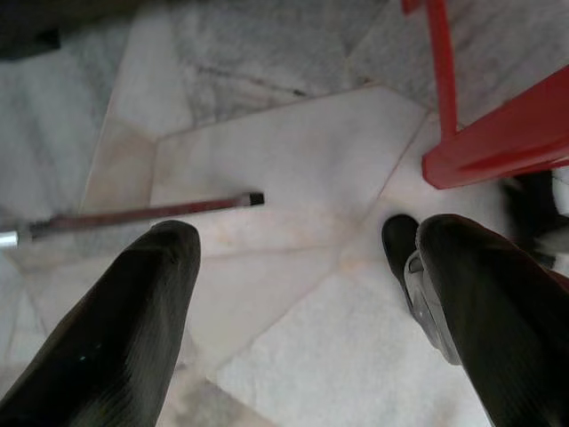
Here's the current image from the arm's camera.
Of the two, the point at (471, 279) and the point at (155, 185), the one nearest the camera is the point at (471, 279).
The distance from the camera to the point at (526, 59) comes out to 54.1 centimeters.
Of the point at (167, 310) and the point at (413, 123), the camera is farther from the point at (413, 123).
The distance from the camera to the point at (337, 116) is 60.0 centimeters.
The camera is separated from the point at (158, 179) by 66.2 centimeters.
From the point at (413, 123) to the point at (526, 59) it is 18.3 centimeters.
